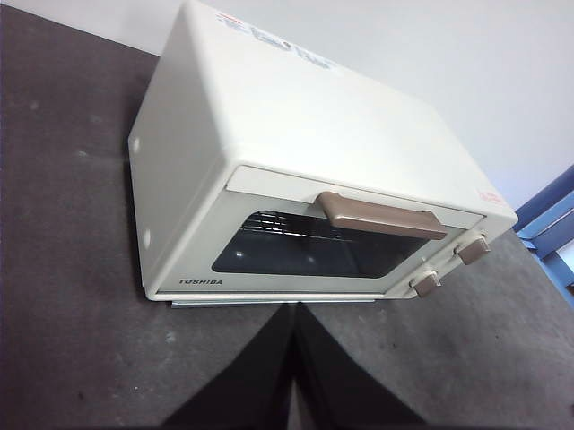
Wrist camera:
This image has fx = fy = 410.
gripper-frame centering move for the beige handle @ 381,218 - 7 cm right; 4 cm down.
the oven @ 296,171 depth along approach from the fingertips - 16 cm.
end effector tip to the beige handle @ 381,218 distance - 21 cm.
